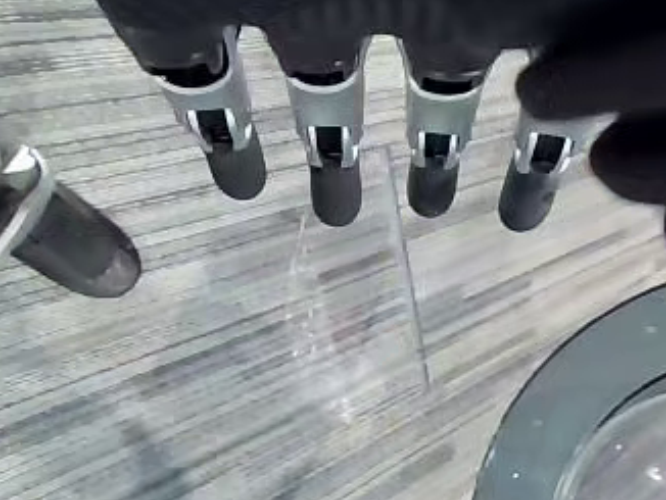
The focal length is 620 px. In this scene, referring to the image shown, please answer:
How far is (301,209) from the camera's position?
652mm

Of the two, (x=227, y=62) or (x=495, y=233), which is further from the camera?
(x=495, y=233)

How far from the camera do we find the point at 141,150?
575 millimetres

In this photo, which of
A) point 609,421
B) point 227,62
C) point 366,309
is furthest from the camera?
point 366,309

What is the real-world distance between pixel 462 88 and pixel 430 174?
0.153ft

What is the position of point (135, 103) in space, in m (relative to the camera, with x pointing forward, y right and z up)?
(0.571, -0.161, 0.122)

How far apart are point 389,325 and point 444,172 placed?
555mm

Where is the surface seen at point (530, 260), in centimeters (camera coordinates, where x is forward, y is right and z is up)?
(82.4, 27.1, -1.3)

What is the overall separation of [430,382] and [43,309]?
0.420 meters

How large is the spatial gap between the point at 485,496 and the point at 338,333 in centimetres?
25.6

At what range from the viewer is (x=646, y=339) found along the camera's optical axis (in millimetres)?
385

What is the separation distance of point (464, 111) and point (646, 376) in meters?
0.322

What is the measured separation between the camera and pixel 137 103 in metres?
0.571

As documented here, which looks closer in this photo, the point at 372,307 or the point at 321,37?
the point at 321,37

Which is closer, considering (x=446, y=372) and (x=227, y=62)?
(x=227, y=62)

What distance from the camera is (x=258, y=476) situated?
0.648 metres

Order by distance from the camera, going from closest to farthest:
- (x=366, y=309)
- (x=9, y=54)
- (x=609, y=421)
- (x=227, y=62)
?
1. (x=227, y=62)
2. (x=609, y=421)
3. (x=9, y=54)
4. (x=366, y=309)

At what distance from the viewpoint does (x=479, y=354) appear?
79.2 cm

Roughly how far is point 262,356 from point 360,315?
0.119m

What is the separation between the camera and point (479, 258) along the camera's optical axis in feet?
2.550

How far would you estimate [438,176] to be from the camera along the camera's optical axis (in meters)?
0.177

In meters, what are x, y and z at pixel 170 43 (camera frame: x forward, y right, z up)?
(0.109, -0.025, 0.033)

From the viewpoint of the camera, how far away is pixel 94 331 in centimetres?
56.7
